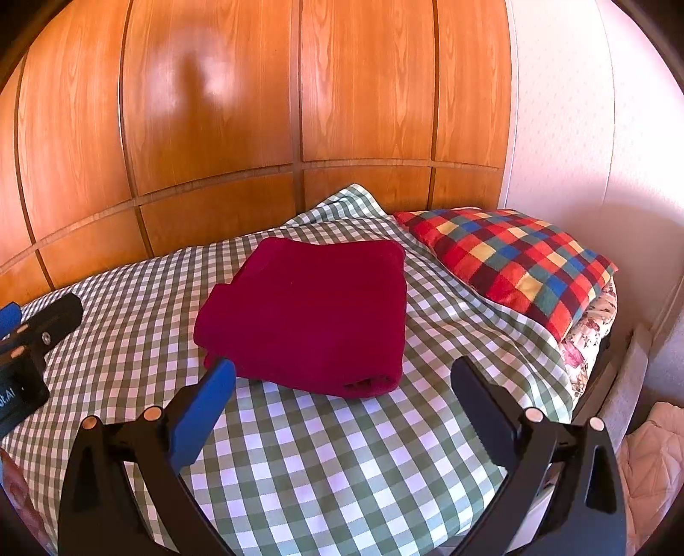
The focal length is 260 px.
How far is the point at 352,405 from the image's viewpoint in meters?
0.22

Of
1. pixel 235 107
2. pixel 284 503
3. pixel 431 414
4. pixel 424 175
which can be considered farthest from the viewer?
pixel 424 175

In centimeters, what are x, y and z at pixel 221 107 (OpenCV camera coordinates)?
(-22.9, -34.8, 39.3)

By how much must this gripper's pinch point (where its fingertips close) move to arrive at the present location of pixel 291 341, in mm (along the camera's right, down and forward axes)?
(-39, 8, 79)

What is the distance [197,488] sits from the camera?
141 mm

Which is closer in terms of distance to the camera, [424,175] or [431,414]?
[431,414]

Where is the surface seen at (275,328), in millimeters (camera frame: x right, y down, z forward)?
(-52, 35, 214)

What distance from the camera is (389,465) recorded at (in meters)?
0.17

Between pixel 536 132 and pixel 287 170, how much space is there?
2.823ft

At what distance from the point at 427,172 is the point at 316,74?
375 millimetres

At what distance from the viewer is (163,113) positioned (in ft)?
1.15

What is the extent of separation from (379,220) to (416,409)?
426 millimetres

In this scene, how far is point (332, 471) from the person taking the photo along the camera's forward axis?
168 millimetres

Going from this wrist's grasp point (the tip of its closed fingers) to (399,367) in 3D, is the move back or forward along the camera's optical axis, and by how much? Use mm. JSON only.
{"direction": "forward", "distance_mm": 73}

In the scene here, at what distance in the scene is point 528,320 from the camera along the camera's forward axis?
0.27 m

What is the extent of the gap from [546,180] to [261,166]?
952mm

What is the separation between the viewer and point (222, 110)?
39.7 cm

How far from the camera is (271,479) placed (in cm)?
16.0

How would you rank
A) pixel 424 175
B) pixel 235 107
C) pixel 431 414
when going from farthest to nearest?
1. pixel 424 175
2. pixel 235 107
3. pixel 431 414

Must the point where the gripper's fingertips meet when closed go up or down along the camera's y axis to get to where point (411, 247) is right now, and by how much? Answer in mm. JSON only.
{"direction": "up", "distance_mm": 103}

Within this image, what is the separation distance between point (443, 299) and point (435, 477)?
23.3 centimetres

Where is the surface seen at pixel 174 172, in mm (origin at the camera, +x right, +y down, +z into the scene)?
(-333, -229, 425)

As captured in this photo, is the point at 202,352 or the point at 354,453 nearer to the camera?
the point at 354,453

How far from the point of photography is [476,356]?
254mm

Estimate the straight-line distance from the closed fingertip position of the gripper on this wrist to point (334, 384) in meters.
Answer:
0.09

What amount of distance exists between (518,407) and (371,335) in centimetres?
14.7

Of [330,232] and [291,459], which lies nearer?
[291,459]
